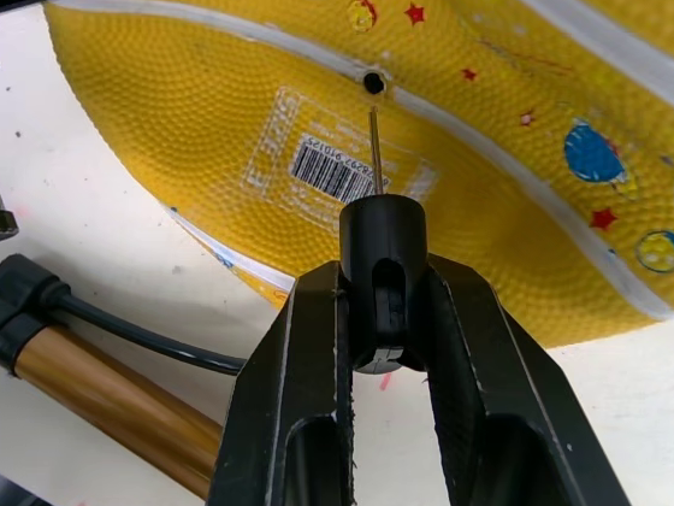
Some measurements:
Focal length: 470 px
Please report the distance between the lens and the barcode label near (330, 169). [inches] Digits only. 5.4
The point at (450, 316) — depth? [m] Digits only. 0.077
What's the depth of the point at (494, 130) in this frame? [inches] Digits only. 4.4
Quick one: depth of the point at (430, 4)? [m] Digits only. 0.106
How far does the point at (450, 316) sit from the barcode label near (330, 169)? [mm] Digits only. 73
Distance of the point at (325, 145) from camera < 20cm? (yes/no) Yes
